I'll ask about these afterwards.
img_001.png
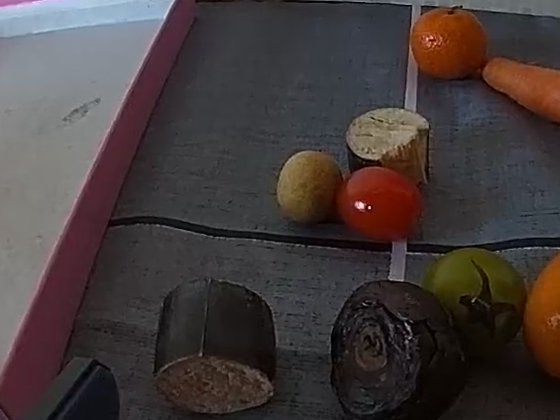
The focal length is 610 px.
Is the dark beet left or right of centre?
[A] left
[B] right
B
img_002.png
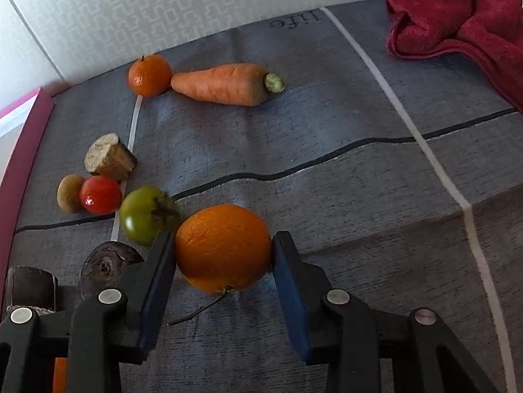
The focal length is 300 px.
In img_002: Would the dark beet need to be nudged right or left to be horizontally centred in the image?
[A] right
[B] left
A
